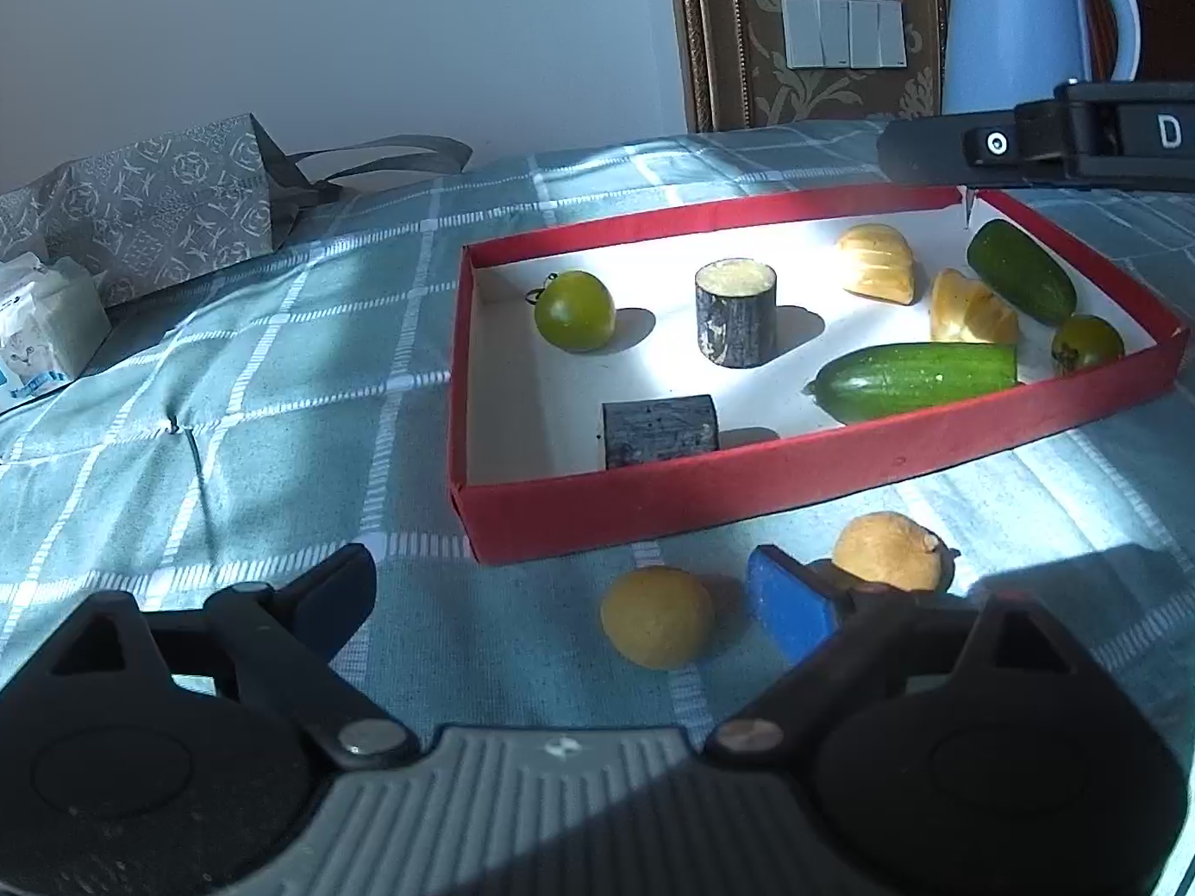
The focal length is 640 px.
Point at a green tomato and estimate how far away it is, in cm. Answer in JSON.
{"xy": [574, 309], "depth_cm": 26.5}
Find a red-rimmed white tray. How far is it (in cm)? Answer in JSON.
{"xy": [531, 488], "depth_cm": 17.0}
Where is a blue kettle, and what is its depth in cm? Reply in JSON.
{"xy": [1015, 28], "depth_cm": 36.7}
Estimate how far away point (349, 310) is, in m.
0.368
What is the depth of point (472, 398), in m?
0.260
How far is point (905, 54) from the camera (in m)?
0.642
